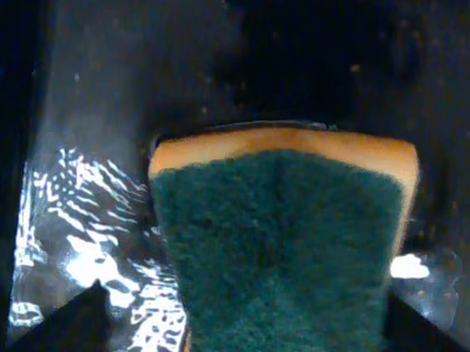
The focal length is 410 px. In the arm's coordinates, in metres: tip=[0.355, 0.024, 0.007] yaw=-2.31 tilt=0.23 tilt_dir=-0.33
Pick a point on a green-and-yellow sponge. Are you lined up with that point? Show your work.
Green-and-yellow sponge: at (284, 231)
Where the gripper would land: (232, 300)
Error right in the image ~ 0.011 m
Error up in the image ~ 0.025 m
Image right, in the arm's axes = (cos(yaw), sin(yaw)) = (cos(-2.31), sin(-2.31)) = (-0.674, -0.739)
Image up, in the arm's axes = (-sin(yaw), cos(yaw)) = (0.739, -0.674)
Move = error right * image right + error up * image up = 0.011 * (-0.674, -0.739) + 0.025 * (0.739, -0.674) = (0.011, -0.025) m
Goal = tip + move = (0.355, 0.024) + (0.011, -0.025) = (0.366, -0.001) m
Length of the move = sqrt(0.011**2 + (-0.025)**2) = 0.027 m
Lined up (within 0.02 m)? 0.027 >= 0.02, so no
